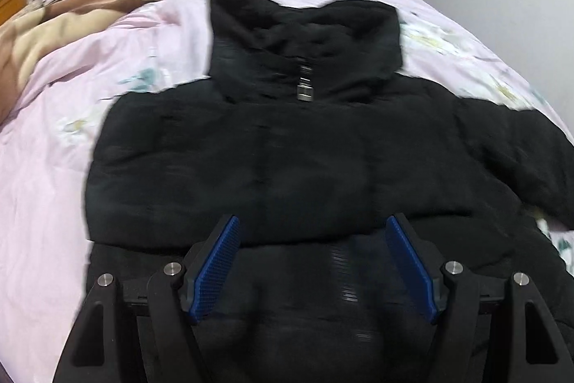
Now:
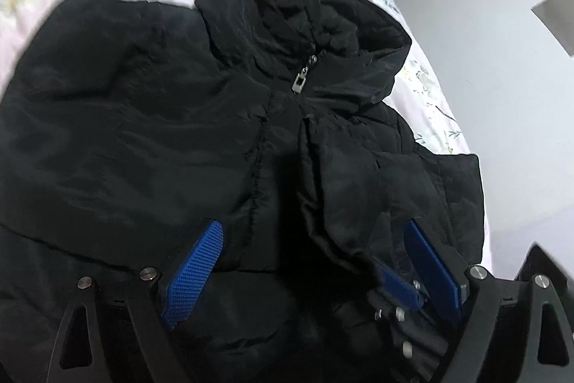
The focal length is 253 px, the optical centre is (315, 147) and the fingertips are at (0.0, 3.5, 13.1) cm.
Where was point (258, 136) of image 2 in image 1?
[262, 139]
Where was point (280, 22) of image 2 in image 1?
[269, 56]
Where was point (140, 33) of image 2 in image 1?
[164, 107]
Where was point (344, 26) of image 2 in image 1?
[330, 31]
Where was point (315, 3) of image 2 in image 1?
[297, 27]
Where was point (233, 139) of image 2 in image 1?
[242, 146]
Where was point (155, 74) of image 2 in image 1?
[179, 127]
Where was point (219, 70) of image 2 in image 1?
[227, 108]
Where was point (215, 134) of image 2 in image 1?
[229, 148]
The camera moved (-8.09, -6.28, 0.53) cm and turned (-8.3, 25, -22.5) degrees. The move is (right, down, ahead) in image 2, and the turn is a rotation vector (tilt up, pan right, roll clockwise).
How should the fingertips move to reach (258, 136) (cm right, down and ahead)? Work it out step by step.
In image 1: (262, 139)
Lens distortion: small
Corrected for the turn = (262, 139) rotated by (8.3, -25, 22.5) degrees = (144, 47)
Disparity in x = 144 − 258 = -114 px
Pixels from centre = 144 − 315 = -171 px
Depth = (focal length × move right − pixels from centre × move ahead) ÷ disparity = (253 × (-8.09) − (-171) × 0.53) ÷ (-114) = (-2046.77 − (-90.63)) ÷ (-114) = -1956.14 ÷ (-114) = 17.2 cm
Right of the camera = (x − centre x) × depth ÷ focal length = (258 − 315) × 17.2 ÷ 253 = -3.9 cm
Down from the camera = (y − centre y) × depth ÷ focal length = (136 − 147) × 17.2 ÷ 253 = -0.7 cm
From the fingertips = (right, down, depth) − fingertips = (-3.9, -0.7, 17.2) − (0.0, 3.5, 13.1) = (-3.9, -4.2, 4.1) cm
Between the fingers? no
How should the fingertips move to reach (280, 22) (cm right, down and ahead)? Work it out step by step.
In image 1: (269, 56)
Lens distortion: significant, but it mostly cancels in the depth
Corrected for the turn = (269, 56) rotated by (8.3, -25, 22.5) degrees = (191, -46)
Disparity in x = 191 − 280 = -89 px
Pixels from centre = 191 − 315 = -124 px
Depth = (focal length × move right − pixels from centre × move ahead) ÷ disparity = (253 × (-8.09) − (-124) × 0.53) ÷ (-89) = (-2046.77 − (-65.72)) ÷ (-89) = -1981.05 ÷ (-89) = 22.3 cm
Right of the camera ≈ -3.4 cm
Down from the camera ≈ -12.2 cm
From the fingertips = (right, down, depth) − fingertips = (-3.4, -12.2, 22.3) − (0.0, 3.5, 13.1) = (-3.4, -15.7, 9.2) cm
Between the fingers? no
